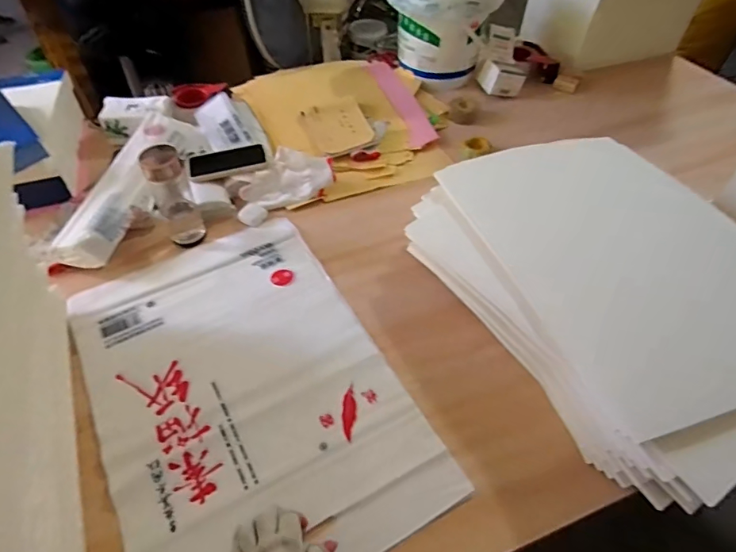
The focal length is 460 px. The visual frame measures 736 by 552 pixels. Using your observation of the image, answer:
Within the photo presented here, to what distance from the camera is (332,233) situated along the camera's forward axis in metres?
0.88

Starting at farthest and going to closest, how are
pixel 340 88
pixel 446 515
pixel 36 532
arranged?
pixel 340 88, pixel 446 515, pixel 36 532

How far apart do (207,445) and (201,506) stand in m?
0.07

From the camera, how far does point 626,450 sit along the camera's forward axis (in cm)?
53.9

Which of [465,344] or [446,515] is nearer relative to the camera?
[446,515]

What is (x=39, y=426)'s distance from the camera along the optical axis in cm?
48.6

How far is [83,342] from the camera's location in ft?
2.32

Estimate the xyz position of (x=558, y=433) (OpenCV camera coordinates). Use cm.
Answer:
(25.8, 21.4, 64.3)

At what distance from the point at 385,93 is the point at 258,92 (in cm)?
32.4

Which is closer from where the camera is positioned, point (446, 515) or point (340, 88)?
point (446, 515)

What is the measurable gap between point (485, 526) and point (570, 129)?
3.116ft

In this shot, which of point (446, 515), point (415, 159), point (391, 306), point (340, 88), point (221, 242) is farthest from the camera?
point (340, 88)

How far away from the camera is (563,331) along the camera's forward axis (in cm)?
60.7

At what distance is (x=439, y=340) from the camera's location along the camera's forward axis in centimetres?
72.1

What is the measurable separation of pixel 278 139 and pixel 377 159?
0.774 ft

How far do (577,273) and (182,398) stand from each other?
58.3 centimetres

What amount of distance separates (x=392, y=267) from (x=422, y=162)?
32.6 cm

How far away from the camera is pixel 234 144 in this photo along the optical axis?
998mm

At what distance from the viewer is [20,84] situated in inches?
38.27

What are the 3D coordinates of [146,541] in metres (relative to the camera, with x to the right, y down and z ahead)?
(-0.262, 0.313, 0.534)

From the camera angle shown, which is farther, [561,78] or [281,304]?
[561,78]

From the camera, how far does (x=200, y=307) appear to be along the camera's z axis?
0.77 m

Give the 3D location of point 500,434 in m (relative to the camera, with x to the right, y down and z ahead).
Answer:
(0.177, 0.214, 0.635)
